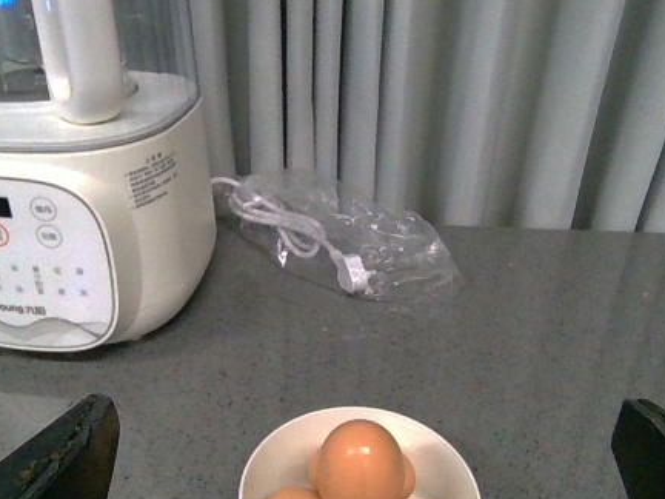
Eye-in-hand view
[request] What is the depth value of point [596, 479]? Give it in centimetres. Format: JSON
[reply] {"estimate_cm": 37.1}
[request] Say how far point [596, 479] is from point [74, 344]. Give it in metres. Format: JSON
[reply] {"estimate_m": 0.354}
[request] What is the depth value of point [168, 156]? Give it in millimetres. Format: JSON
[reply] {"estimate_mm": 417}
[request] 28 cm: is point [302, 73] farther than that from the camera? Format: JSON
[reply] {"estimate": true}
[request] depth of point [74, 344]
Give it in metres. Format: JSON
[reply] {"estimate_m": 0.422}
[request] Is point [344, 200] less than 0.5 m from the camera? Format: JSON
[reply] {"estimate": false}
